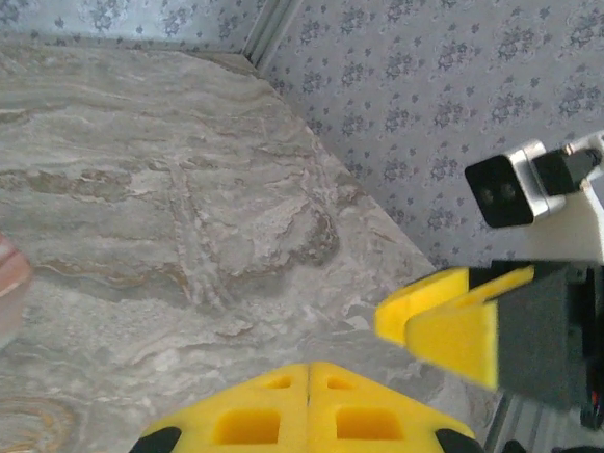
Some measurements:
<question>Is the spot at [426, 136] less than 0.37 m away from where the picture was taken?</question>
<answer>No</answer>
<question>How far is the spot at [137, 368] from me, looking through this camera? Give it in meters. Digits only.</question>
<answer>0.326</answer>
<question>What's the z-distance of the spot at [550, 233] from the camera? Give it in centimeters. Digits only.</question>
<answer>22.2</answer>
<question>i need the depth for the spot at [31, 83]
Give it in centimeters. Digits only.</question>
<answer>45.4</answer>
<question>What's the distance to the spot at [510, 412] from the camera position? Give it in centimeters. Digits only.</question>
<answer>53.4</answer>
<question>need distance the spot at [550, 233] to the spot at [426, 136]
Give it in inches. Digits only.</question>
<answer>19.1</answer>
